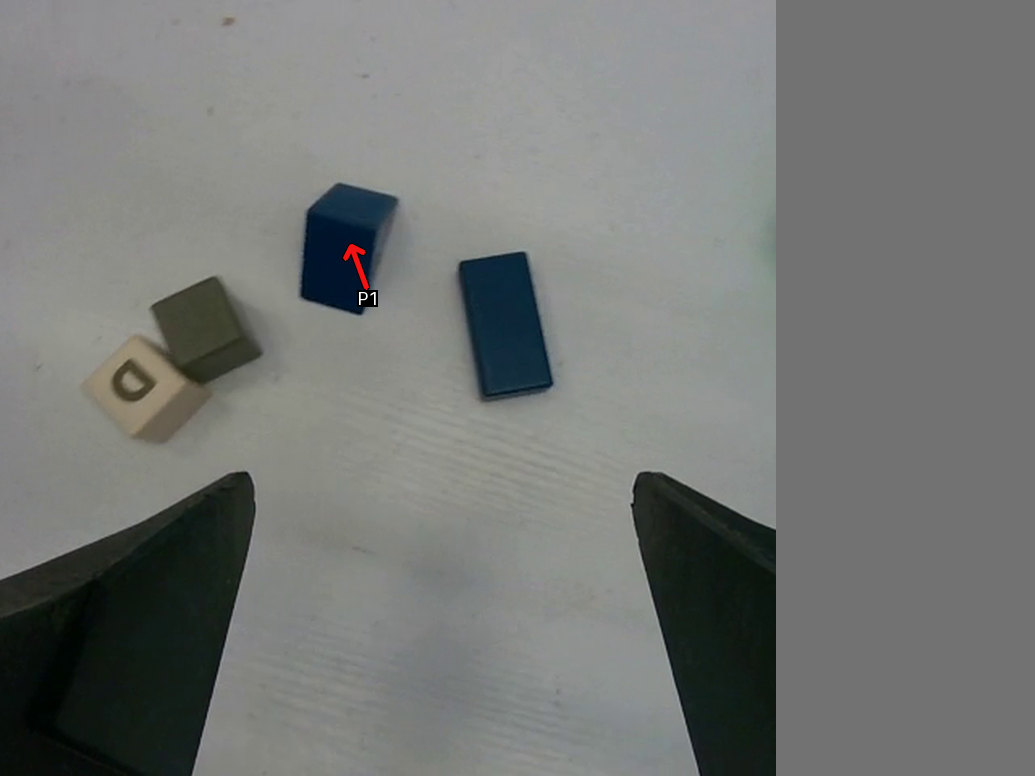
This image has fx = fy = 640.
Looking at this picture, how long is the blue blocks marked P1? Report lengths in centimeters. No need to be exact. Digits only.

5

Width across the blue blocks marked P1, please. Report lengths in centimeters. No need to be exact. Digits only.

3

